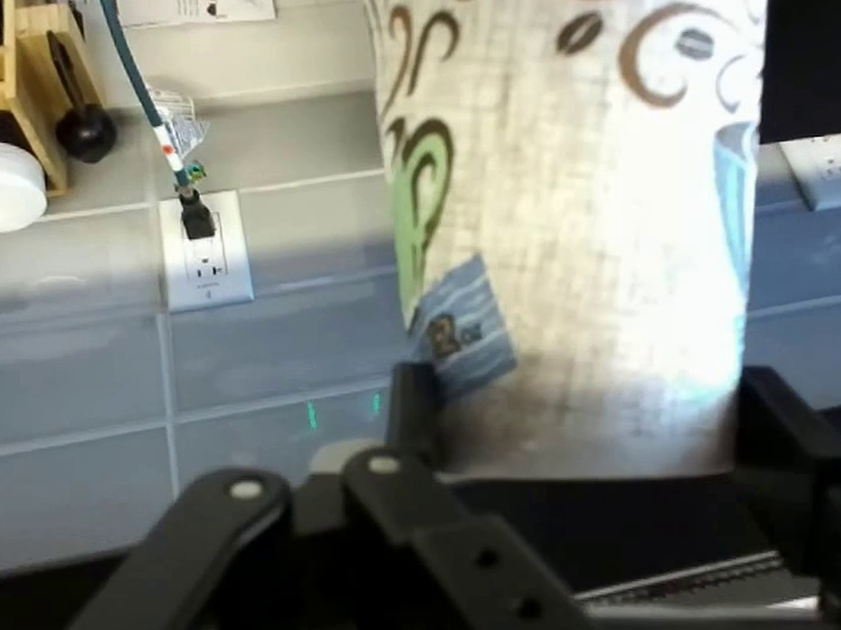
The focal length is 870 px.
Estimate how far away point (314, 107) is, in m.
0.821
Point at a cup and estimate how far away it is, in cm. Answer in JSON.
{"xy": [578, 193], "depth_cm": 14.3}
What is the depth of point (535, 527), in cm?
30.9
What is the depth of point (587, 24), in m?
0.139
